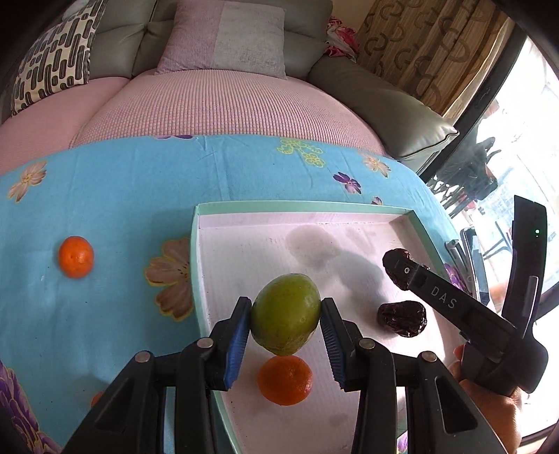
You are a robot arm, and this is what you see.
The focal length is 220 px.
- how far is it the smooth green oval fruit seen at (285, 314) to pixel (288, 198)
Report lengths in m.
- 0.160 meters.
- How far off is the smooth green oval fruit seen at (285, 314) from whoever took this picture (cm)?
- 10.2 centimeters.
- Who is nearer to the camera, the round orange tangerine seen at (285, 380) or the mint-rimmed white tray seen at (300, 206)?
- The round orange tangerine.
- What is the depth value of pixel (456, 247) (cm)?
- 31.6 centimeters.
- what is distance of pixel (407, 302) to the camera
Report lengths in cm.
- 17.6 centimeters.
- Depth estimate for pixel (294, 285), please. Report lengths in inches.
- 4.4 inches.
